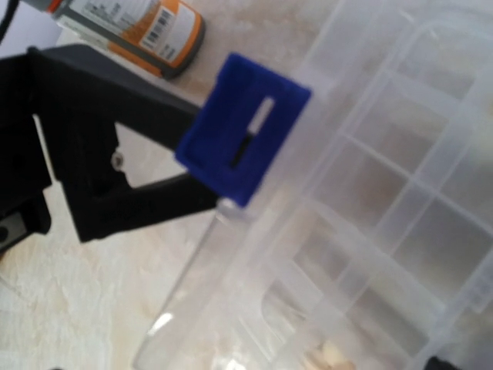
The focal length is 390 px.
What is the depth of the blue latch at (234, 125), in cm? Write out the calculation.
Physical span: about 1.7 cm
Opposite edges: (203, 107), (277, 150)
Apparent span = sqrt((277 - 203)^2 + (150 - 107)^2) = 86 px
Distance = focal length * physical span / apparent span = 390 * 1.7 / 86 = 7.7 cm
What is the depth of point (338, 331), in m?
0.125
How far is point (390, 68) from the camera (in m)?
0.141
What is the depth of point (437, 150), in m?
0.119
